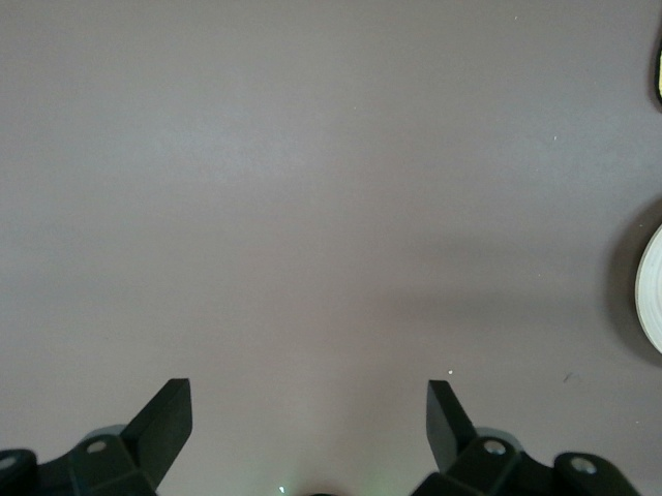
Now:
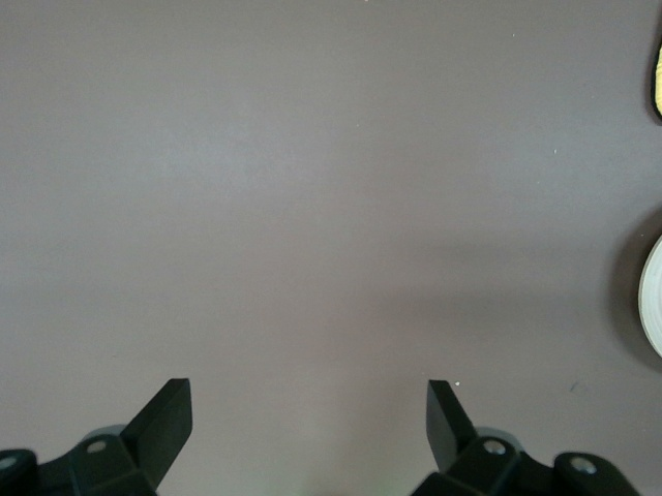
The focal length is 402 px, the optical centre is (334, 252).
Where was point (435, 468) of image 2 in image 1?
on the gripper
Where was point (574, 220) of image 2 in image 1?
[573, 209]
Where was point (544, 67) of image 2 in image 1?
[546, 52]
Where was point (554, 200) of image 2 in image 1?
[553, 189]
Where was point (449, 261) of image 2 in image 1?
[444, 249]
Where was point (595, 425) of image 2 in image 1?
[588, 417]
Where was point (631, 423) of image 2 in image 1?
[625, 416]
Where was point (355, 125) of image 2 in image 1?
[352, 108]
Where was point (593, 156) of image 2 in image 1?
[593, 144]
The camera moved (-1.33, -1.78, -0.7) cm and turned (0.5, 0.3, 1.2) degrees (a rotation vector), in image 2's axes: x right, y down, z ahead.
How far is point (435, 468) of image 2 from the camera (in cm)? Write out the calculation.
In image 1: it moves with the camera, so can't triangulate
Depth by eye ≈ 68.0 cm
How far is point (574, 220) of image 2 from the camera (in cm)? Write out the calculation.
In image 1: (573, 209)
Lens distortion: small
Without the rotation = (573, 209) rotated by (-0.5, -0.3, -1.2) degrees = (569, 208)
Shift in y = 208 − 220 = -12 px
Pixels from centre = 208 − 252 = -44 px
Depth = (focal length × move down − pixels from centre × move ahead) ÷ shift = (402 × (-1.78) − (-44) × (-0.7)) ÷ (-12) = (-715.56 − 30.8) ÷ (-12) = -746.36 ÷ (-12) = 62.2 cm
